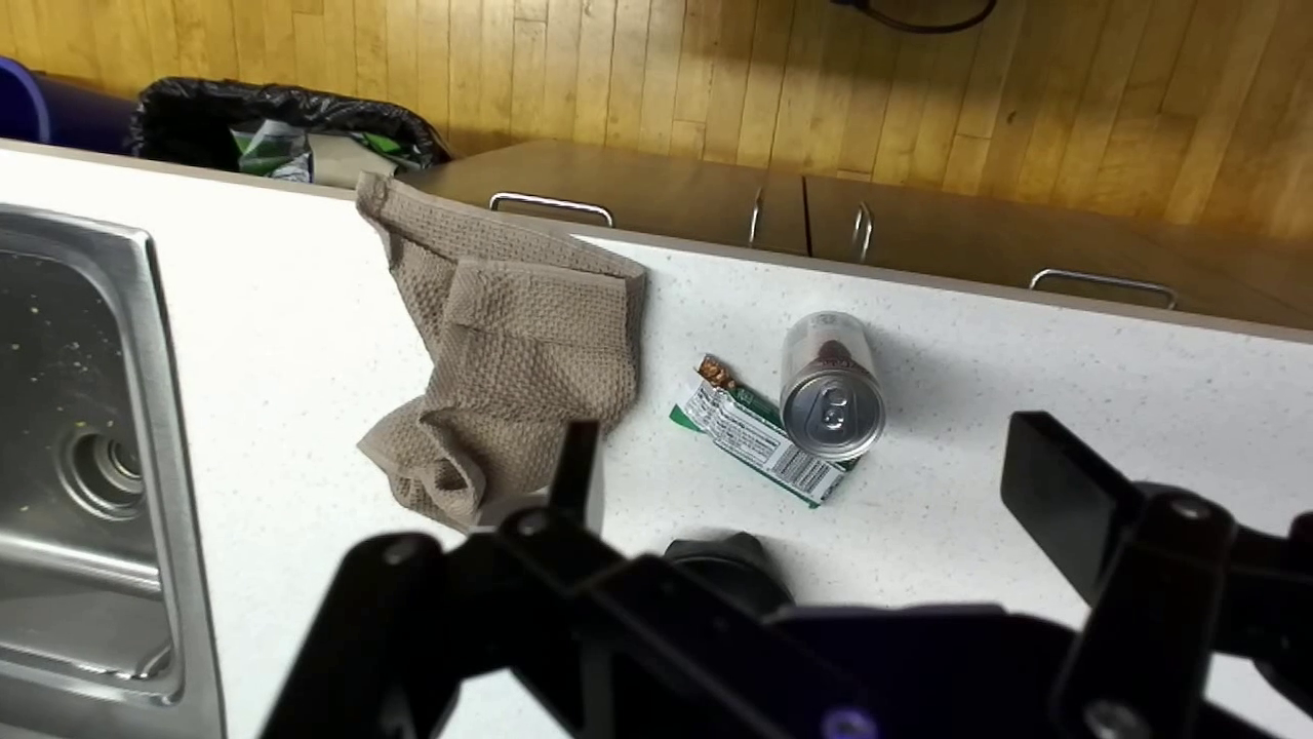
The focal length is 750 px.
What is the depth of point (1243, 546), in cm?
11.6
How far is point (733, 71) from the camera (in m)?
1.30
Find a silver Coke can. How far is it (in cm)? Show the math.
Position in the image: (832, 403)
Opposite edges: (780, 398), (874, 376)
Apparent size = sqrt((874 - 780)**2 + (398 - 376)**2) = 97 px
Actual size ~ 5.2 cm
Depth = focal length * actual size / apparent size = 750 * 5.2 / 97 = 40.2 cm
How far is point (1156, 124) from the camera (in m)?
1.17
